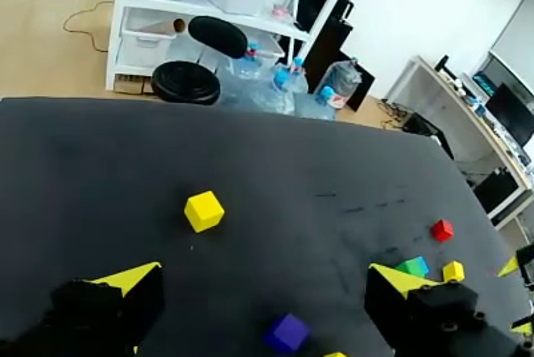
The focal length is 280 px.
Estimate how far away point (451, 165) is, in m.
0.779
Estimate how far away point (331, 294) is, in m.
0.313
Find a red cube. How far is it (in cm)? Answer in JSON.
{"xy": [442, 231], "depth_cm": 45.9}
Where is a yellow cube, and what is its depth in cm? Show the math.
Position in the image: (204, 211)
Opposite edges: (196, 196), (212, 227)
Apparent span = √((212 − 196)² + (227 − 196)²) = 35 px
Physical span ≈ 3.8 cm
Distance = focal length × physical span ÷ apparent span = 280 × 3.8 ÷ 35 = 30.4 cm
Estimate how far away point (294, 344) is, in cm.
22.7
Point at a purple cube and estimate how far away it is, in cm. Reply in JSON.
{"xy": [287, 333], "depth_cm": 23.2}
